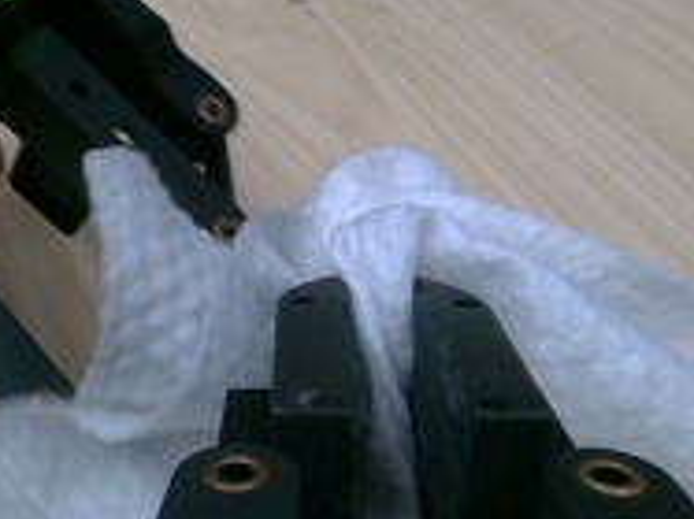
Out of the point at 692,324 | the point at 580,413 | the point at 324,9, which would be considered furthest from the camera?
the point at 324,9

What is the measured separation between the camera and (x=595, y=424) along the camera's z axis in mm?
103

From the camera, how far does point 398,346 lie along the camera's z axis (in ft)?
0.328

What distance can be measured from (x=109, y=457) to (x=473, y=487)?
50 millimetres

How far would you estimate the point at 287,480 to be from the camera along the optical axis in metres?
0.065

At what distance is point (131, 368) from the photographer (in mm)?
100

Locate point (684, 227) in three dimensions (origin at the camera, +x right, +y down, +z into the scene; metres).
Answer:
(0.095, -0.009, 0.234)

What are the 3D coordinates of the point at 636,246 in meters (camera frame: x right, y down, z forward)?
(0.080, -0.003, 0.229)

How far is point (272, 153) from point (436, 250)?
13.7 centimetres

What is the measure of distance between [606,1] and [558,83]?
0.054m

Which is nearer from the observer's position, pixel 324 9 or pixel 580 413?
pixel 580 413

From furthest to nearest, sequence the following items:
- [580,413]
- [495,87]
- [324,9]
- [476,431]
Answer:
[324,9] > [495,87] > [580,413] > [476,431]

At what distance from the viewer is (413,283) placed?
0.109 m

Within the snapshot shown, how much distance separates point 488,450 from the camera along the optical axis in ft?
0.236

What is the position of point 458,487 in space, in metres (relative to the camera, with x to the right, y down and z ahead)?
(0.010, 0.021, 0.073)

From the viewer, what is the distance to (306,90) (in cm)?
26.5

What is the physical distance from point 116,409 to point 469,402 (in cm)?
4.7

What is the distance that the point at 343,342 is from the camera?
0.083 metres

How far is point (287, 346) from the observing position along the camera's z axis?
0.084 metres

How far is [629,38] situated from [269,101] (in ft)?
0.425

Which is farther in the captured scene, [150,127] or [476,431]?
[150,127]

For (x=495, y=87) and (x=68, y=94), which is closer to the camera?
(x=68, y=94)

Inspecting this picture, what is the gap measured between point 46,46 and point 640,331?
0.328 feet
